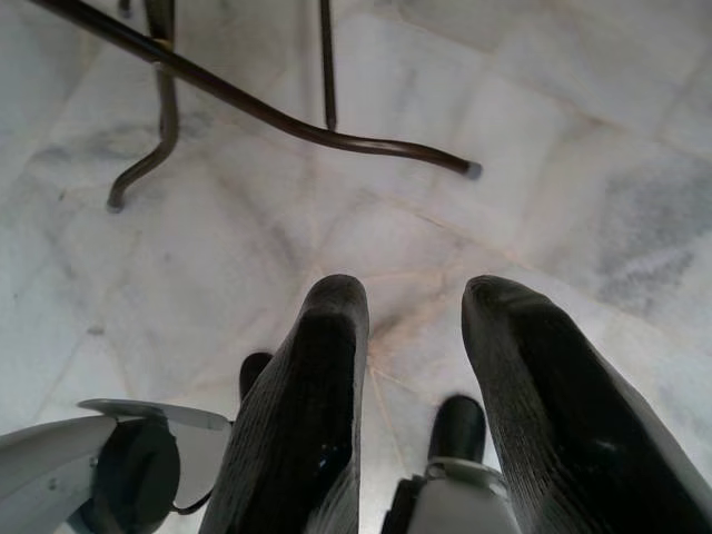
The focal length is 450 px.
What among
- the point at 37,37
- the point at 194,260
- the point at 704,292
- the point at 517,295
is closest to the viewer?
the point at 517,295

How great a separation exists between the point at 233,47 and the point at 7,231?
0.566 meters

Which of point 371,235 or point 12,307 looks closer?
point 371,235

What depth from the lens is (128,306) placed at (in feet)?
2.536

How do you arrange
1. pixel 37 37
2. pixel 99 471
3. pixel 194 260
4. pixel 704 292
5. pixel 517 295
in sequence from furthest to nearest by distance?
1. pixel 37 37
2. pixel 194 260
3. pixel 704 292
4. pixel 99 471
5. pixel 517 295

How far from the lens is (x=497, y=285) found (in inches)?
3.60

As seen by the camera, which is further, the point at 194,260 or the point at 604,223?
the point at 194,260

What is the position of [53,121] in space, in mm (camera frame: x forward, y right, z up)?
(898, -610, 291)

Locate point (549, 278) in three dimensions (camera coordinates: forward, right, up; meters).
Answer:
(0.642, 0.275, -0.018)

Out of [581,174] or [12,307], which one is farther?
[12,307]

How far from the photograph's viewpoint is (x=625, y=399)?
6.2 centimetres

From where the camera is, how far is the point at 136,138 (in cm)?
84.9

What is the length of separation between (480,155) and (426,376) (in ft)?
1.142

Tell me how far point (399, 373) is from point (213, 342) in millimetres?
306

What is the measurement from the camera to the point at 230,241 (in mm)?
756

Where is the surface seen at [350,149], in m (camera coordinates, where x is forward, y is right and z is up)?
(0.609, -0.008, 0.157)

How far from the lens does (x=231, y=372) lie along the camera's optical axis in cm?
71.2

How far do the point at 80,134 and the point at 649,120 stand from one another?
100.4 centimetres

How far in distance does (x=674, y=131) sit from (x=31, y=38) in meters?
1.225

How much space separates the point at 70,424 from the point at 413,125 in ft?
2.017

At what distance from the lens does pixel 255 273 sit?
0.736 metres

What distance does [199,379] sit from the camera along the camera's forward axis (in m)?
0.720

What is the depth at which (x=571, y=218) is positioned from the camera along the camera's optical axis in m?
0.653
